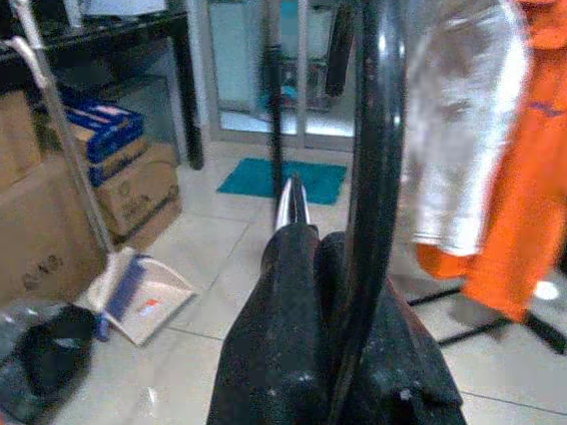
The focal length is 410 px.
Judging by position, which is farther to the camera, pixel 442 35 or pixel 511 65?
pixel 442 35

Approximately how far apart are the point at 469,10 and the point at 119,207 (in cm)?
101.5

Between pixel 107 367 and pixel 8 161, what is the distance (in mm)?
551

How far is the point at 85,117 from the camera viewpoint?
1161mm

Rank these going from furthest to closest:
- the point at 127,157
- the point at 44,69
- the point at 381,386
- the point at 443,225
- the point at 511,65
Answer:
the point at 127,157 > the point at 44,69 > the point at 443,225 > the point at 511,65 > the point at 381,386

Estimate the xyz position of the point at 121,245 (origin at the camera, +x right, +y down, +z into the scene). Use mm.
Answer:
(-497, 103, 1249)

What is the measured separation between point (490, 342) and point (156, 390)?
810 mm

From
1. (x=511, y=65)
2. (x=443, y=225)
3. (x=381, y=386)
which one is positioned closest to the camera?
(x=381, y=386)

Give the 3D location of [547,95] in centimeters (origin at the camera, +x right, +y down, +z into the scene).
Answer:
(44.1, -19.6, 67.7)

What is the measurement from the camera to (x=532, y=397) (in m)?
0.884

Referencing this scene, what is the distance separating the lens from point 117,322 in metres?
1.059

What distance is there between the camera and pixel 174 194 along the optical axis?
1.502m

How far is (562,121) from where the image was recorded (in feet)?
2.176

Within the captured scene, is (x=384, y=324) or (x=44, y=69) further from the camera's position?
(x=44, y=69)

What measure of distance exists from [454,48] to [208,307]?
0.880 metres

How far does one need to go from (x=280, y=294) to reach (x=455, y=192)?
65.5 cm

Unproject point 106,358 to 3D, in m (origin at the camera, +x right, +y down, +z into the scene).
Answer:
(-0.447, 0.369, 1.027)

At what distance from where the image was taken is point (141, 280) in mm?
1203

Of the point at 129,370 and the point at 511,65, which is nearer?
the point at 511,65

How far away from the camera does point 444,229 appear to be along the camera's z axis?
673mm

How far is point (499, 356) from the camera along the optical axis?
0.965 metres

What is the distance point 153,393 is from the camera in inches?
36.88
